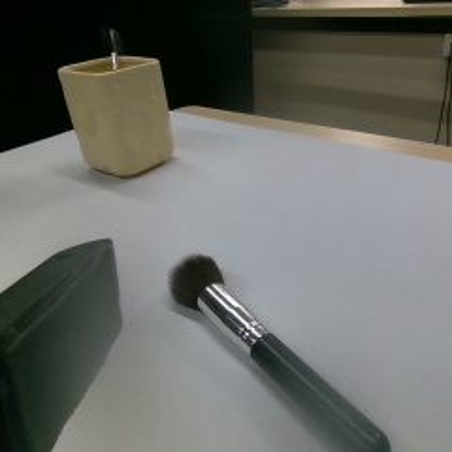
### Determine the physical width of the cream square cup. (in m)
Best guess: 0.096 meters.

### How much jaw opening does the silver ferrule seen at (242, 326) require, in m?
Probably around 0.018 meters.

### How far is the makeup brush seen at (200, 292) from where the picture was taken, in m?
It's 0.242 meters away.

